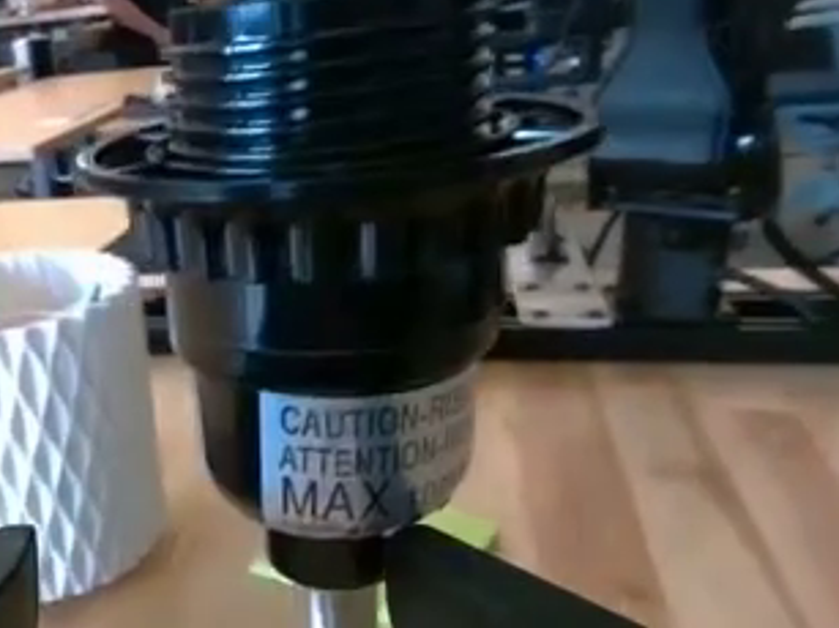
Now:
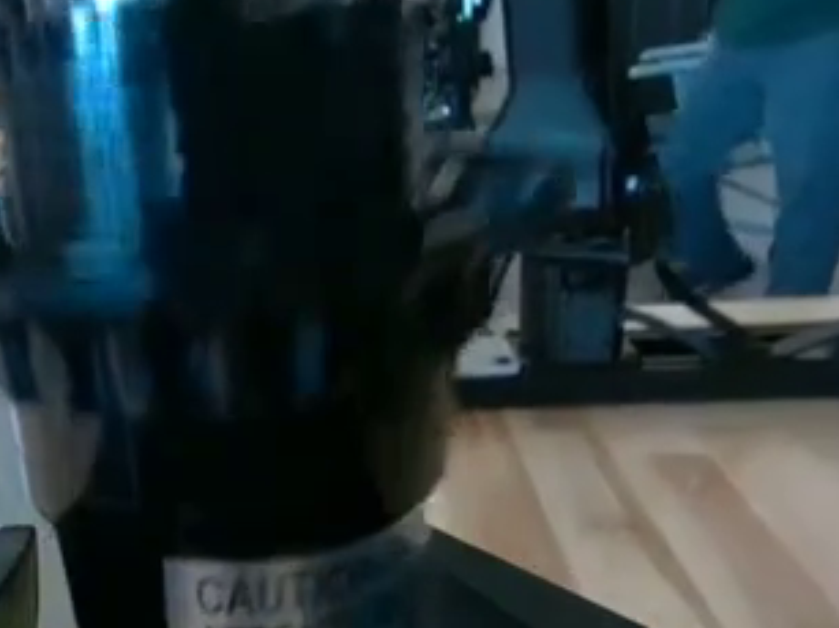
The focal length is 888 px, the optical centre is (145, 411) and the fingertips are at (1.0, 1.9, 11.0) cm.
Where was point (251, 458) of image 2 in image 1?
[319, 319]
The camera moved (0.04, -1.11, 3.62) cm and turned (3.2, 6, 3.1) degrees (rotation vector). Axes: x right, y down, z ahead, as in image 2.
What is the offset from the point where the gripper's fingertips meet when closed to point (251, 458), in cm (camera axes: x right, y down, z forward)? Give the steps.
Match in image 1: (319, 319)
Lens distortion: small
Corrected for the turn = (319, 319) rotated by (-3.2, -6, -3.1) degrees = (220, 363)
Parallax in y = 363 - 458 = -95 px
Pixels from centre = 363 - 411 = -48 px
Depth = (focal length * move down - pixels from centre * move ahead) / parallax = (888 * (-1.11) - (-48) * 3.62) / (-95) = (-985.68 - (-173.76)) / (-95) = -811.92 / (-95) = 8.5 cm
Right of the camera = (x - centre x) * depth / focal length = (251 - 145) * 8.5 / 888 = 1.0 cm
Down from the camera = (y - centre y) * depth / focal length = (458 - 411) * 8.5 / 888 = 0.4 cm
Offset = (right, down, depth) - fingertips = (1.0, 0.4, 8.5) - (1.0, 1.9, 11.0) = (0.0, -1.5, -2.5) cm
Between the fingers? no
